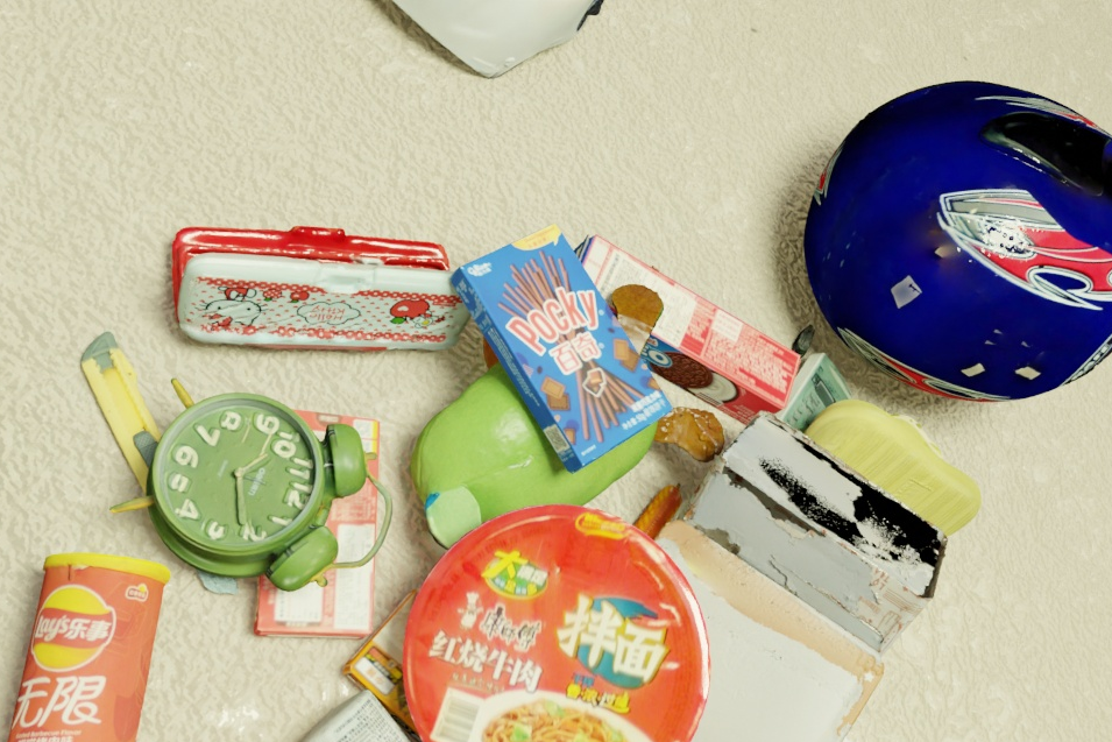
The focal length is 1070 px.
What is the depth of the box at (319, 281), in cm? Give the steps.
Edge pixels: (172, 298), (460, 300)
True size: about 19.9 cm
Size in the image = sqrt((460 - 172)^2 + (300 - 298)^2) = 288 px
Depth = focal length * true size / size in the image = 1070 * 19.9 / 288 = 73.9 cm
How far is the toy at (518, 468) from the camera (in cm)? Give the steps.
Edge pixels: (425, 521), (715, 417)
True size: about 22.6 cm
Size in the image = sqrt((715 - 425)^2 + (521 - 417)^2) = 308 px
Depth = focal length * true size / size in the image = 1070 * 22.6 / 308 = 78.5 cm
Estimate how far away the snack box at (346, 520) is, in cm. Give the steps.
Edge pixels: (332, 414), (312, 637)
True size: about 15.2 cm
Size in the image = sqrt((332 - 312)^2 + (637 - 414)^2) = 224 px
Depth = focal length * true size / size in the image = 1070 * 15.2 / 224 = 72.6 cm
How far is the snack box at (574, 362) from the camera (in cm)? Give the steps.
Edge pixels: (501, 247), (621, 443)
True size: about 15.7 cm
Size in the image = sqrt((621 - 501)^2 + (443 - 247)^2) = 230 px
Depth = focal length * true size / size in the image = 1070 * 15.7 / 230 = 73.0 cm
